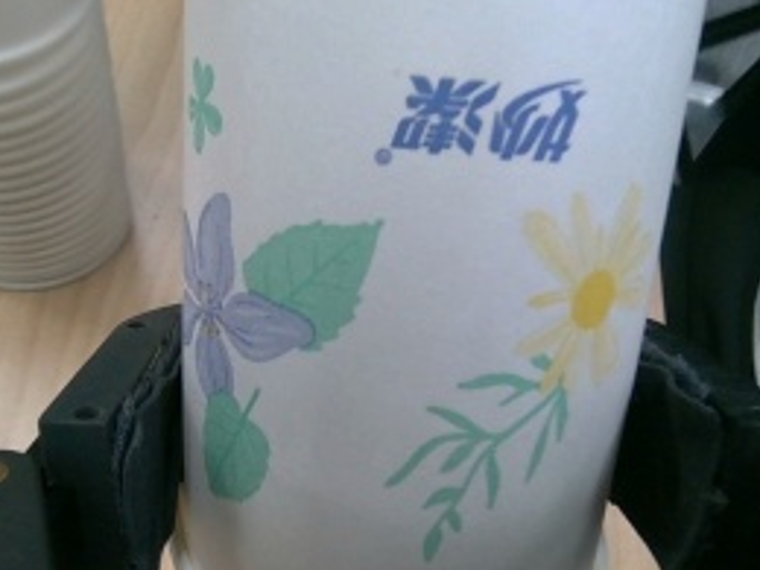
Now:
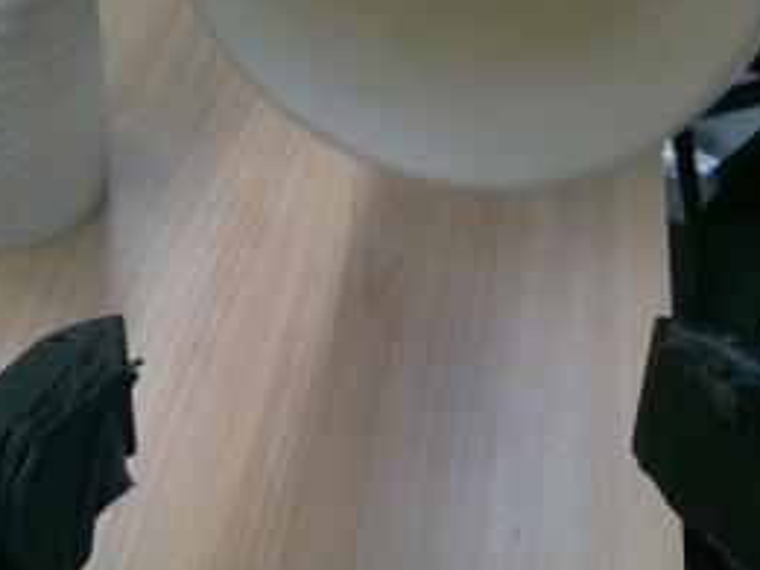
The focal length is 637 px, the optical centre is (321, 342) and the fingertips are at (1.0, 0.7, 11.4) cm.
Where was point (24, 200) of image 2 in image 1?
[64, 246]
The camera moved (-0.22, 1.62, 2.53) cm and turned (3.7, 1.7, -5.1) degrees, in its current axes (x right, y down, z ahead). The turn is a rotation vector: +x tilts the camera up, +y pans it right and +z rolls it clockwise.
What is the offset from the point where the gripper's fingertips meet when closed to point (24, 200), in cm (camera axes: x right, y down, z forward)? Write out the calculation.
Same point in image 1: (64, 246)
Lens distortion: small
With the camera's turn undone = (64, 246) rotated by (-3.7, -1.7, 5.1) degrees = (52, 263)
Shift in y = 263 - 200 = 63 px
Pixels from centre = 263 - 342 = -79 px
Depth = (focal length × move down - pixels from centre × move ahead) / shift = (637 × 1.62 - (-79) × 2.53) / 63 = (1031.94 - (-199.87)) / 63 = 1231.81 / 63 = 19.6 cm
Right of the camera = (x - centre x) × depth / focal length = (24 - 321) × 19.6 / 637 = -9.1 cm
Down from the camera = (y - centre y) × depth / focal length = (200 - 342) × 19.6 / 637 = -4.4 cm
Offset = (right, down, depth) - fingertips = (-9.1, -4.4, 19.6) - (1.0, 0.7, 11.4) = (-10.1, -5.1, 8.2) cm
Between the fingers? no
